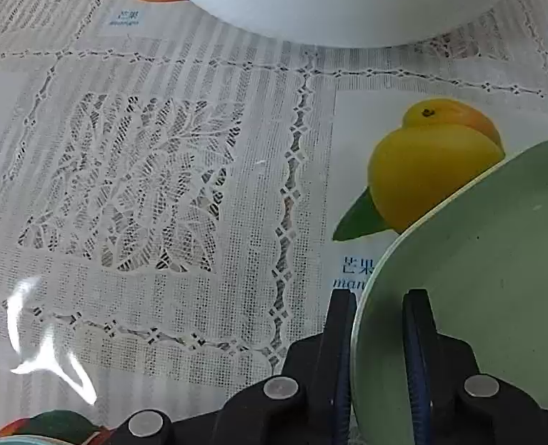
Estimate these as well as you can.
What depth does the camera see point x=354, y=345 at? Give it in cm. Leave out the unit.

9.7

Where along the depth axis is point x=308, y=286, counting from the camera? Give it in cm. Leave out the unit.

14.4

Depth of point x=396, y=353 from the viewer? Give it in cm. Leave out the unit.

11.6

How far is point x=245, y=249 from where the picture was taken? Give it in cm. Leave out the unit.

15.0

Now find how far point x=396, y=353 is from point x=354, y=345. Give it in cm. Leave out the unit.

2.5

Estimate the distance from the camera to point x=60, y=356. Give it in cm. Leave out the unit.

13.5

Point x=93, y=50 nearer to the lens than point x=321, y=281? True or false?

False

Please estimate how far point x=308, y=286 lies from point x=60, y=356. Give it in cm. Leave out the unit.

9.1

